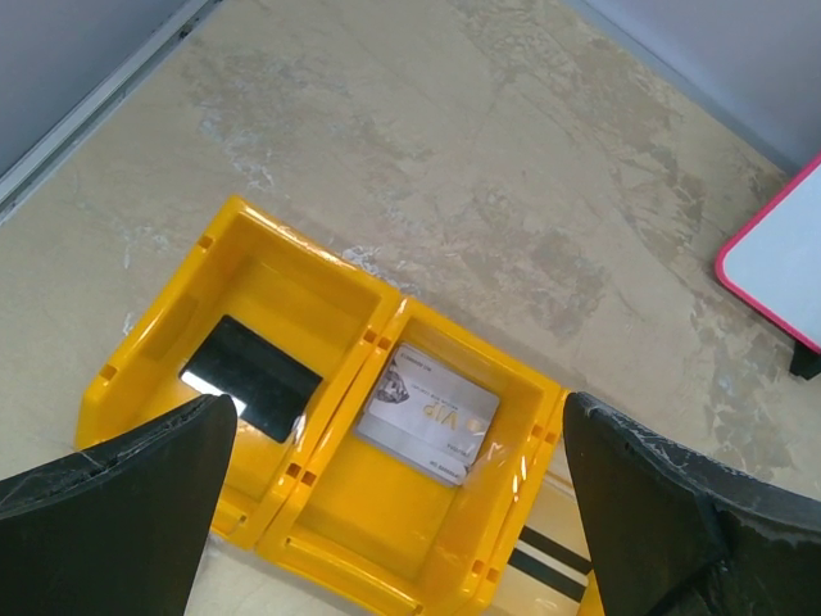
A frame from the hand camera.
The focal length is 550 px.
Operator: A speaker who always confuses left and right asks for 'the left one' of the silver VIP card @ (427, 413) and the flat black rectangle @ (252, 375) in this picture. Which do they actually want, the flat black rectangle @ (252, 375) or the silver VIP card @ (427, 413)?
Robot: the silver VIP card
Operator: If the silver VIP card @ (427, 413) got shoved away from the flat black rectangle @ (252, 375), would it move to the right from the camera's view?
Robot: yes
